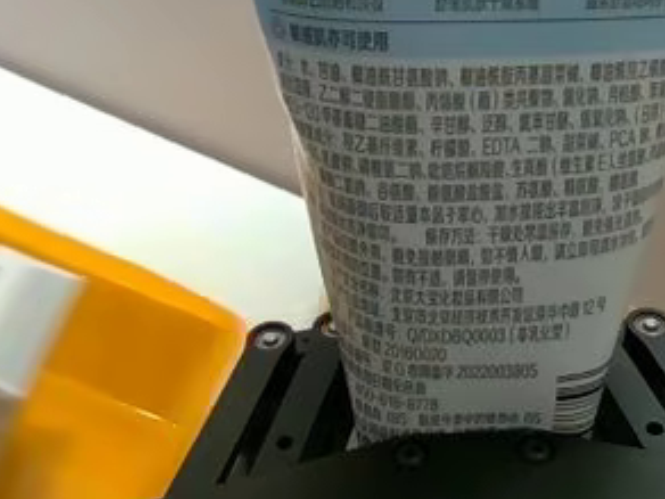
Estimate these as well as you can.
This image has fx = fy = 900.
- Depth estimate for the spot at 133,112, please.
Options: 1200 mm | 2574 mm | 559 mm | 261 mm
- 559 mm
- How far back from the lens is the spot at 105,26?
Options: 244 mm | 528 mm | 113 mm | 52 mm
- 528 mm
- The spot at 160,340 — depth?
Options: 218 mm | 684 mm | 386 mm
- 386 mm
- How far are the spot at 117,461 and the spot at 310,379 from each other?
Options: 416 mm | 267 mm
- 267 mm
- Need to know the nearer one: the spot at 310,379 or the spot at 438,1.
Options: the spot at 438,1 | the spot at 310,379
- the spot at 438,1
- If you stretched a string from the spot at 456,475 straight to the spot at 105,26, how long would it be?
Options: 462 mm | 887 mm
- 462 mm
- So how much further back is the spot at 117,461 than the spot at 456,475, then?
Options: 535 mm | 271 mm | 1057 mm | 2087 mm
- 271 mm
